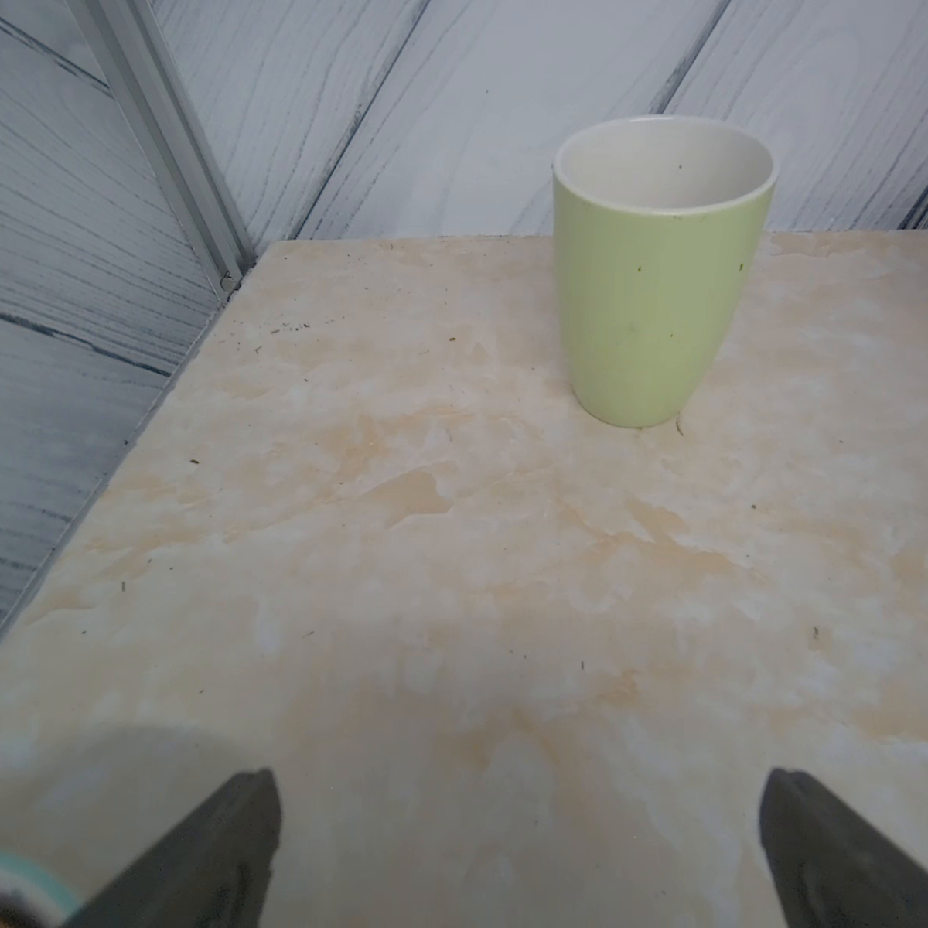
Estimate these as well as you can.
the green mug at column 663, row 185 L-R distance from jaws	right by 6.8 centimeters
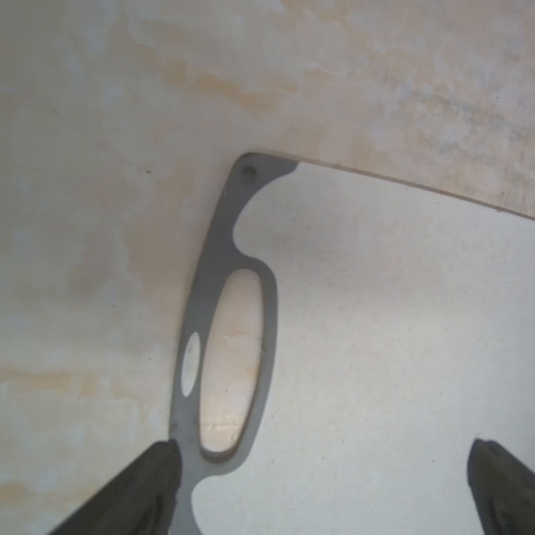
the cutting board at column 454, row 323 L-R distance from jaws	right by 8.3 centimeters
